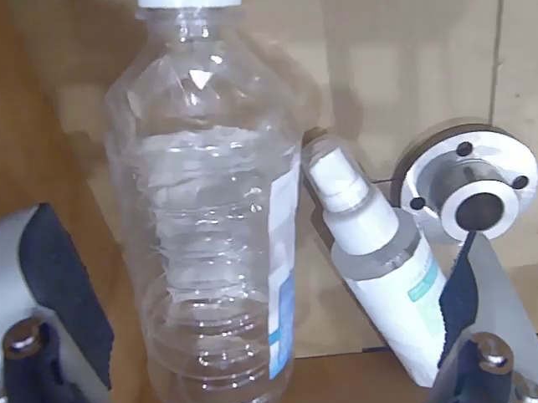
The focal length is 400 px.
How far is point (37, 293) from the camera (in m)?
0.091
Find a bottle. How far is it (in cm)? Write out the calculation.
Location: (380, 253)
Edge pixels: (345, 281), (420, 231)
Size in the image = √((420 - 345)² + (281 - 231)²) = 90 px
Real size ≈ 3.9 cm
Depth = focal length · real size / size in the image = 400 · 3.9 / 90 = 17.3 cm
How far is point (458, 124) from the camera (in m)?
0.167
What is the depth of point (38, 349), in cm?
8.0
